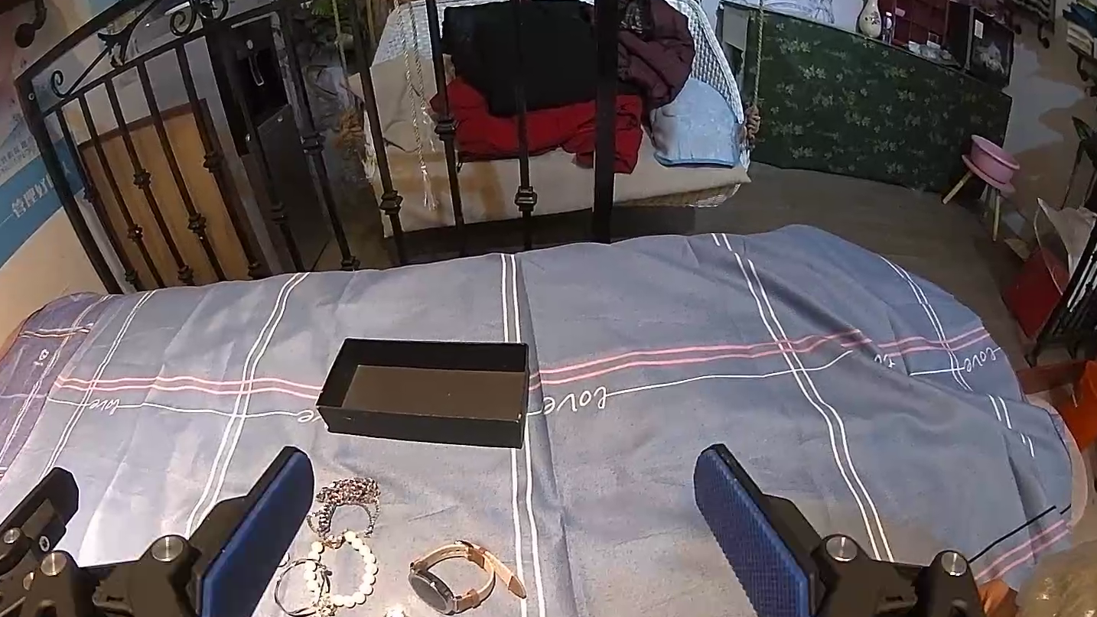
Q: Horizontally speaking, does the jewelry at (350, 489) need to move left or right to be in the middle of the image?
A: right
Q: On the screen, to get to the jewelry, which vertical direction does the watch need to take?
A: up
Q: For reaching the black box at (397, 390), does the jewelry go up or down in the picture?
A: up
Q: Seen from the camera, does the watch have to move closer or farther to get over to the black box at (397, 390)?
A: farther
